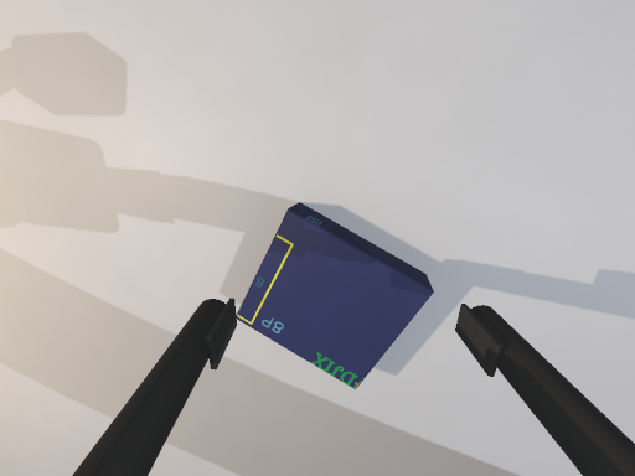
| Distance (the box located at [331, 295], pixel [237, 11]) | 14.8 cm |
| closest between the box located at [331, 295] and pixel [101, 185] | The box located at [331, 295] |
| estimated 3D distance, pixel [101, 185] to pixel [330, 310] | 16.9 cm |
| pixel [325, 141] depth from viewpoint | 14.0 cm |
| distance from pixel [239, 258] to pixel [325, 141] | 8.8 cm |
